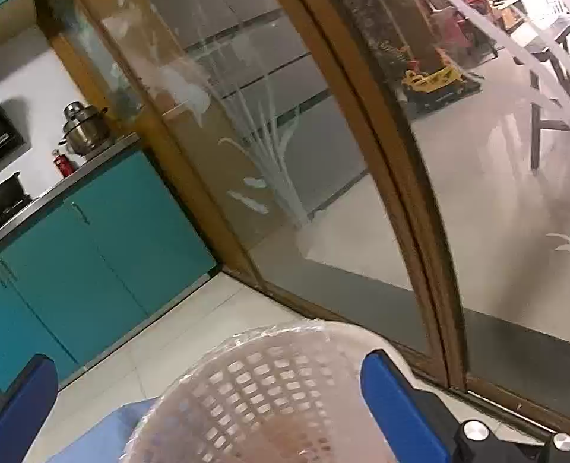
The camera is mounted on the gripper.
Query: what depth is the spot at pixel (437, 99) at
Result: 39.7 cm
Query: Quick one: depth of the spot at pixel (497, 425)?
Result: 56.0 cm
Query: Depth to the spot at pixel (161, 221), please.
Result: 159.5 cm
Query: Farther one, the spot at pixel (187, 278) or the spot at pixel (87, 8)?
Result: the spot at pixel (187, 278)
